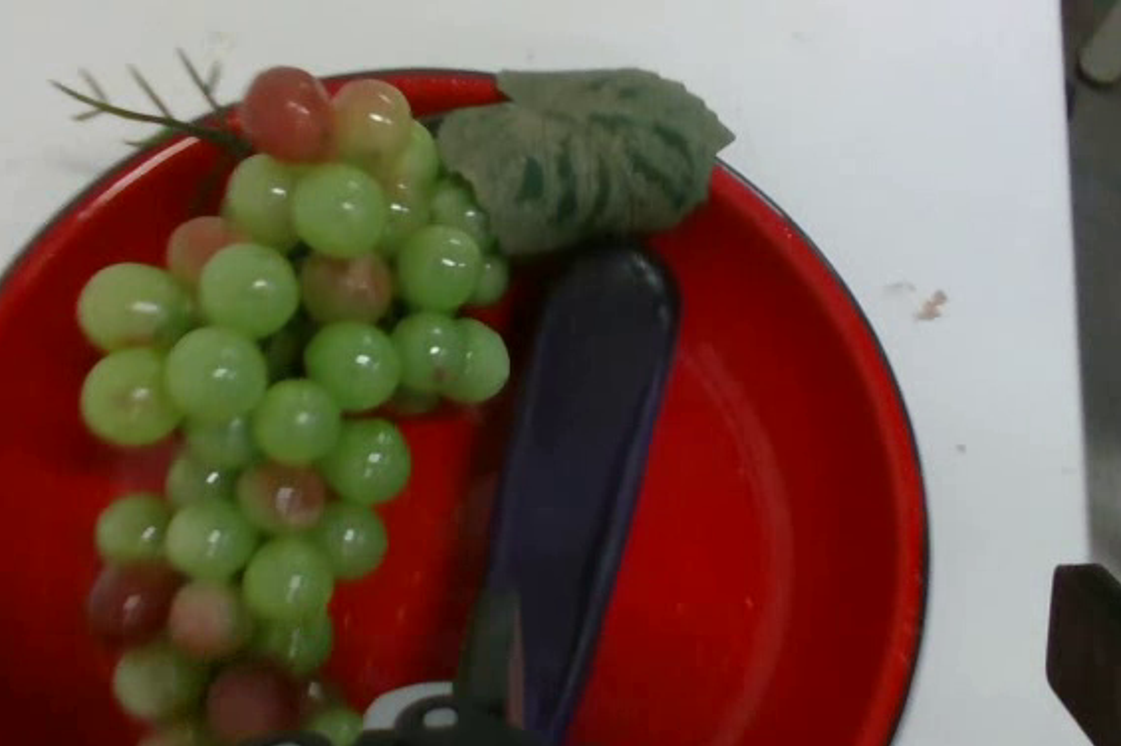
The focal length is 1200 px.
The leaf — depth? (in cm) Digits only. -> 30.6
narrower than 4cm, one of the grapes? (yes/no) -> yes
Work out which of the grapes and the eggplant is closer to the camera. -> grapes
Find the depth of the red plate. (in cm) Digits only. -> 32.4
